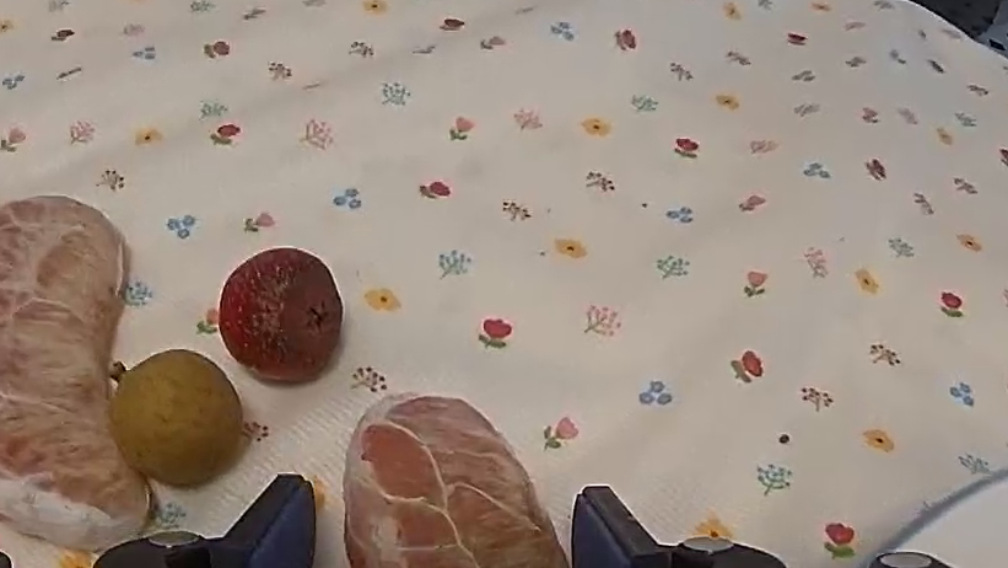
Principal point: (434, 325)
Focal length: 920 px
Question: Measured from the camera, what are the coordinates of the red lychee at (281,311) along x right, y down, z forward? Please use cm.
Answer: -3.2, 0.5, 17.8

